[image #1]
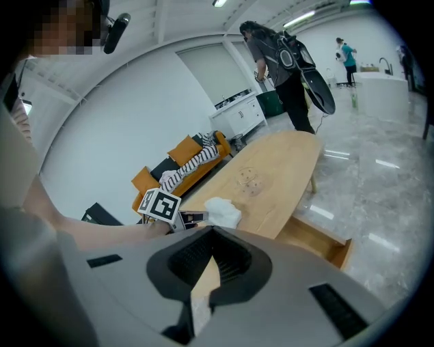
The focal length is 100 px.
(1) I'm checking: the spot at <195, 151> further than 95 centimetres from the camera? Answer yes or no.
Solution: Yes.
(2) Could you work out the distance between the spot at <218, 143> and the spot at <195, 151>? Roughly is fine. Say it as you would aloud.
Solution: Forty-six centimetres.
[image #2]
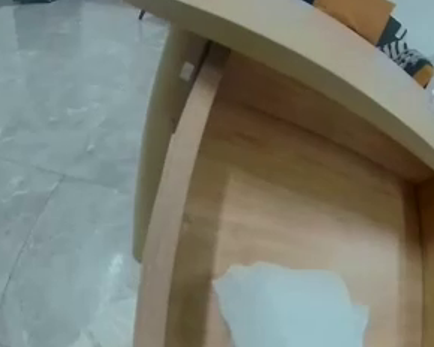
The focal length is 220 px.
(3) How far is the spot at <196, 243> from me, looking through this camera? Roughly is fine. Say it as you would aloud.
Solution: Seventeen centimetres.
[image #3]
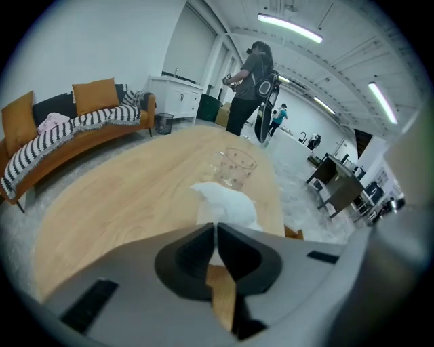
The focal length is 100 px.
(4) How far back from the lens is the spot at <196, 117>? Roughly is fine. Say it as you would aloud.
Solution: Two hundred sixty-eight centimetres.
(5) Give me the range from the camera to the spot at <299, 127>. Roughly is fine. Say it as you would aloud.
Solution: Three hundred eighty-nine centimetres.
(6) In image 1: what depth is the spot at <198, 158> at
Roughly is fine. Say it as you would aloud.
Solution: One hundred fifty-one centimetres.
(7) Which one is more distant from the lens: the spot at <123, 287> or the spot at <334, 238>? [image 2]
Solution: The spot at <123, 287>.
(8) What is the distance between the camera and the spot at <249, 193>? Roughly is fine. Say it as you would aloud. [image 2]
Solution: Twenty centimetres.
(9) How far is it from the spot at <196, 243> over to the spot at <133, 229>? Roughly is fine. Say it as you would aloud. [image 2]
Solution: Twenty-nine centimetres.
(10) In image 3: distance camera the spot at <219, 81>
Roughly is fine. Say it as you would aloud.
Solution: Three hundred centimetres.
